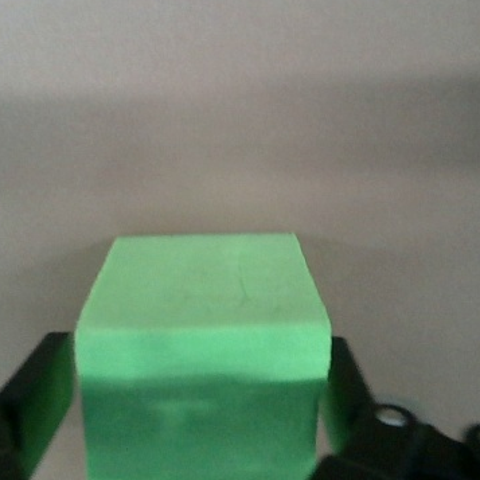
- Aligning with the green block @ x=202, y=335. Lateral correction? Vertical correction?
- 0.4 centimetres to the right, 2.9 centimetres up
